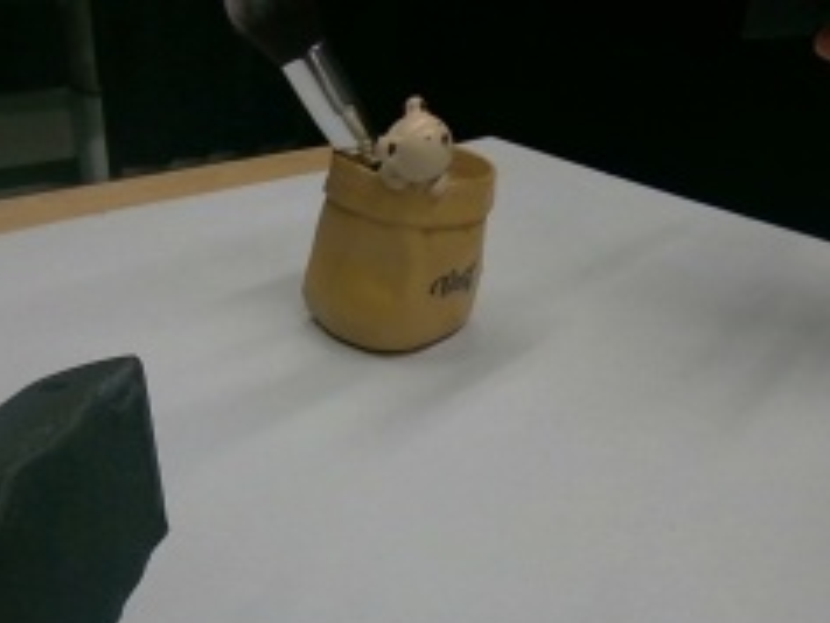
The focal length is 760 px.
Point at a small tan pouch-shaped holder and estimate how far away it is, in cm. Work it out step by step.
Position in the image: (397, 239)
Edge pixels: (315, 233), (481, 259)
Apparent size = √((481 − 315)² + (259 − 233)²) = 168 px
Actual size ≈ 7.5 cm
Depth = focal length × actual size / apparent size = 760 × 7.5 / 168 = 33.9 cm
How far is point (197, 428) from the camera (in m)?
0.281
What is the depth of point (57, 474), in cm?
6.9
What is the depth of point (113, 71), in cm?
153.1
